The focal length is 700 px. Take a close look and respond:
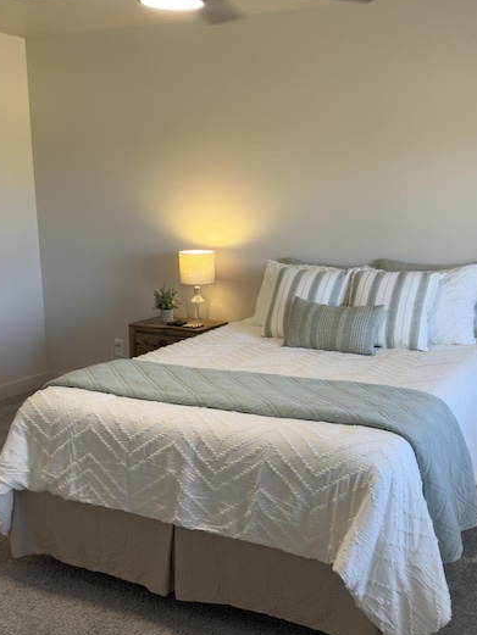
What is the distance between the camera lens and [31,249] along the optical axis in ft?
17.7

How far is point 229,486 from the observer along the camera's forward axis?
7.62ft

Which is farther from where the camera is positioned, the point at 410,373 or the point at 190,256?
the point at 190,256

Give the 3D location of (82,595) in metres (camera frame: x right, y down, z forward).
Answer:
(-0.59, 1.05, 2.66)

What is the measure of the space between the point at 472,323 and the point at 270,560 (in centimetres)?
186

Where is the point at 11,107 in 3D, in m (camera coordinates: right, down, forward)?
(-1.60, -1.49, 5.15)

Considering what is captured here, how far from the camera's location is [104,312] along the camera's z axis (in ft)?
17.3

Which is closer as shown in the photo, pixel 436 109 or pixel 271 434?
pixel 271 434

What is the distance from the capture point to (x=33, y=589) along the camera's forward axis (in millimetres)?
2710

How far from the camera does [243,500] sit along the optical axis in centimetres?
230

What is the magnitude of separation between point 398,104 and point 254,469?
8.45 feet

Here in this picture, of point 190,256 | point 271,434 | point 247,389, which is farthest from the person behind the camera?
point 190,256

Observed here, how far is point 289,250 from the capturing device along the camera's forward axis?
4.45m

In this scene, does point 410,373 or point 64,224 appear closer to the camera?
point 410,373

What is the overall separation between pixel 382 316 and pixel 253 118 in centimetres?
168

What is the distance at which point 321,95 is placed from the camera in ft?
13.9

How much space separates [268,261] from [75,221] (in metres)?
1.74

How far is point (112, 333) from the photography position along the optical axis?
5.26 meters

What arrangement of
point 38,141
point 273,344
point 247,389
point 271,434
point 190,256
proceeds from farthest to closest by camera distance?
1. point 38,141
2. point 190,256
3. point 273,344
4. point 247,389
5. point 271,434

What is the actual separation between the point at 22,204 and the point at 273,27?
7.39ft

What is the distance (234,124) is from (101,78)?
110 cm

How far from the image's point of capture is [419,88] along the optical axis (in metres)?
3.93

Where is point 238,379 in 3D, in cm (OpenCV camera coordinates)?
(0, 26, 288)
